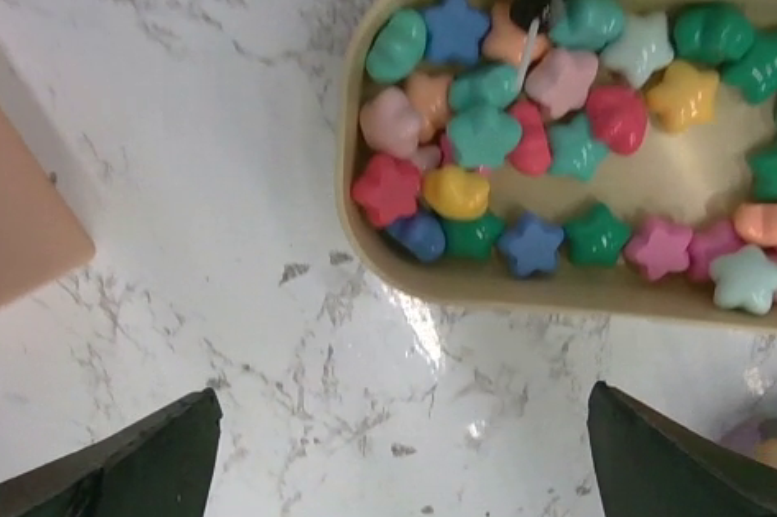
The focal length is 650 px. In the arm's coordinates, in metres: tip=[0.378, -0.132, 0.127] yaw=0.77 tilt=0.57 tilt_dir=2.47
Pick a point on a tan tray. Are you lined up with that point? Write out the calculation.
Tan tray: at (689, 174)
Going straight down, the gripper lands at: (428, 282)
Gap right in the picture ≈ 0.094 m
Gap up in the picture ≈ 0.042 m
Picture right, in the arm's axes = (cos(yaw), sin(yaw)) = (cos(0.77), sin(0.77)) = (0.718, 0.696)
Picture up, in the arm's axes = (-sin(yaw), cos(yaw)) = (-0.696, 0.718)
Move = gap right × picture right + gap up × picture up = 0.094 × (0.718, 0.696) + 0.042 × (-0.696, 0.718) = (0.038, 0.096) m
New position = tip + move = (0.378, -0.132) + (0.038, 0.096) = (0.416, -0.036) m
Length of the move = √(0.038² + 0.096²) = 0.103 m
Lined up (within 0.02 m)? 0.103 ≥ 0.02, so no
